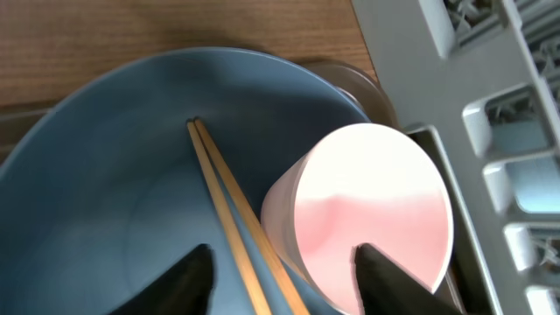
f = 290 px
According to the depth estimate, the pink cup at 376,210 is 0.128 metres from the camera.
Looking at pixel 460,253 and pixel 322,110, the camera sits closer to pixel 322,110.
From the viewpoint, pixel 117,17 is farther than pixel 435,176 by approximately 0.058 metres.
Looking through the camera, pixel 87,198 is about 0.144 metres away.
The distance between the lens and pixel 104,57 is 0.175 metres.
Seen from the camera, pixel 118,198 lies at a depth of 0.156 metres.
